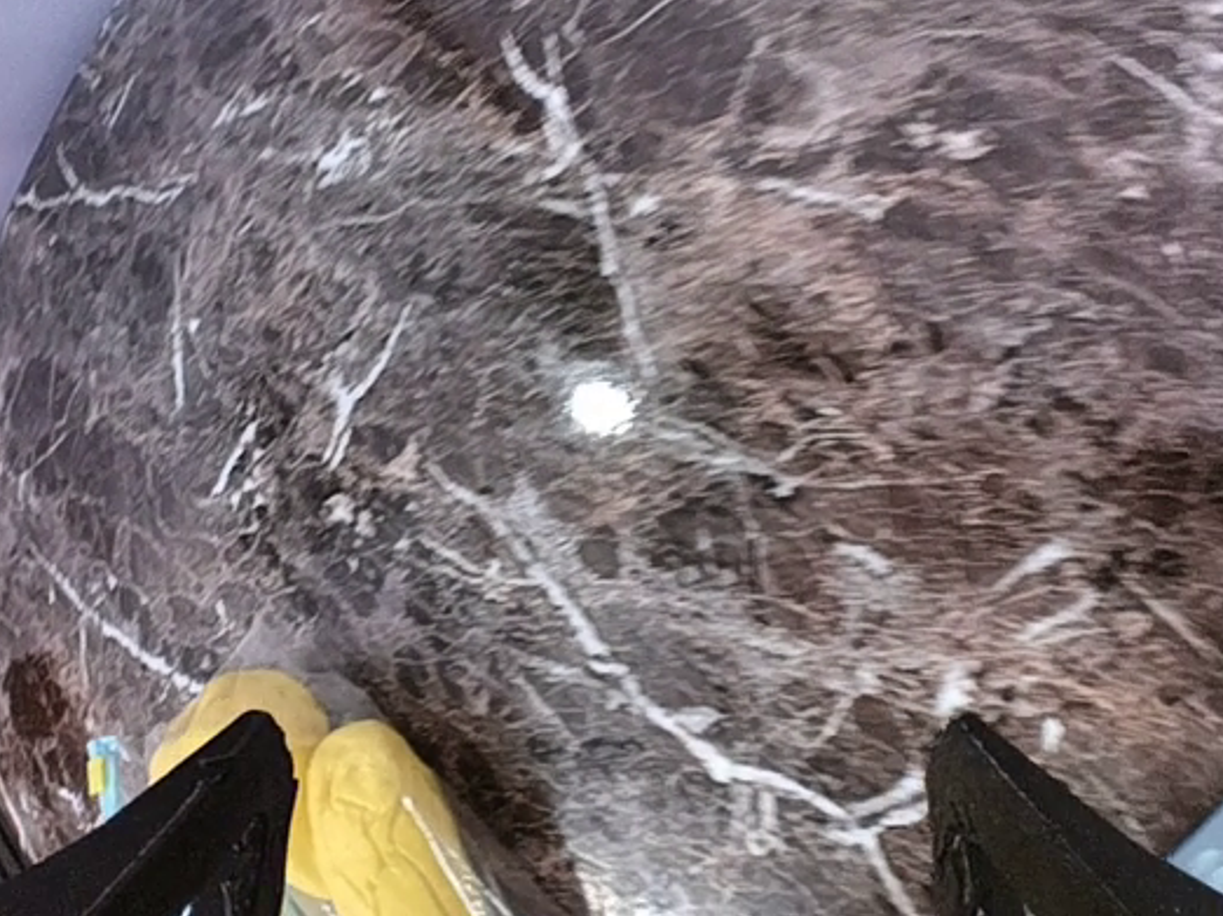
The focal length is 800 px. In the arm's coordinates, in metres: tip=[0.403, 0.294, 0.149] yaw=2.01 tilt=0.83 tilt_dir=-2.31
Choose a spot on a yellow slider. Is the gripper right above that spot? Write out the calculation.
Yellow slider: pixel (392, 865)
Where the gripper would land: (798, 677)
Offset right in the image ≈ -0.110 m
Offset up in the image ≈ -0.059 m
Image right, in the arm's axes = (cos(yaw), sin(yaw)) = (cos(2.01), sin(2.01)) = (-0.425, 0.905)
Image up, in the arm's axes = (-sin(yaw), cos(yaw)) = (-0.905, -0.425)
Move = offset right × image right + offset up × image up = -0.110 × (-0.425, 0.905) + (-0.059) × (-0.905, -0.425) = (0.100, -0.074) m
New position = tip + move = (0.403, 0.294) + (0.100, -0.074) = (0.503, 0.220) m
Length of the move = √(0.100² + (-0.074)²) = 0.124 m
Lined up (within 0.02 m)? 0.124 ≥ 0.02, so no
